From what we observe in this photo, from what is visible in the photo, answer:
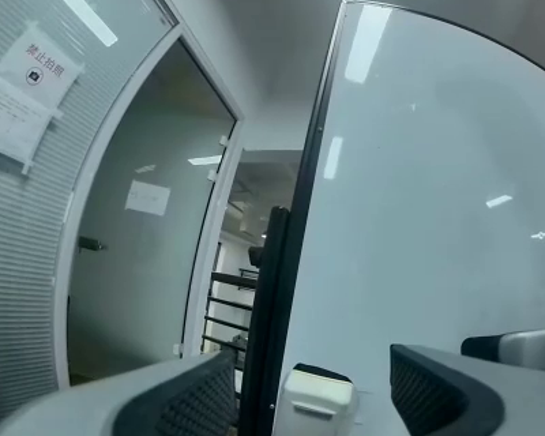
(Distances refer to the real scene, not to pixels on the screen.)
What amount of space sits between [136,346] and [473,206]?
170.4cm

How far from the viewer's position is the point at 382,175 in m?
0.220

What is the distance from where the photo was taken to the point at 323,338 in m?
0.184

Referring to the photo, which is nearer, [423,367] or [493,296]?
[423,367]

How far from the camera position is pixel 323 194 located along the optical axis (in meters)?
0.229

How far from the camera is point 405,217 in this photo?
20.0 cm

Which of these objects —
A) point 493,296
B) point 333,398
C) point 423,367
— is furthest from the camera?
point 493,296

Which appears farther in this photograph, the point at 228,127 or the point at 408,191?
the point at 228,127

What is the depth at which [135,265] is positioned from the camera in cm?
114.9

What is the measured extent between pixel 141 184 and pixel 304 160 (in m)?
1.237

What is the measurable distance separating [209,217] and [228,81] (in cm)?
108.0

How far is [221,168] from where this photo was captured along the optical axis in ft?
5.598

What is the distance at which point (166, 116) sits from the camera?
1237 mm

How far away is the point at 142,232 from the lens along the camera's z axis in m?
1.195

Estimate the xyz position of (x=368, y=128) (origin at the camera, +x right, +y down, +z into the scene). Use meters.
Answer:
(0.119, -0.119, 0.242)

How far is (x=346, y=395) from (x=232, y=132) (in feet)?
6.367

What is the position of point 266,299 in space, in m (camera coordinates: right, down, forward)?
(-0.008, 0.081, 0.197)

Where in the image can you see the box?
(314, 428)
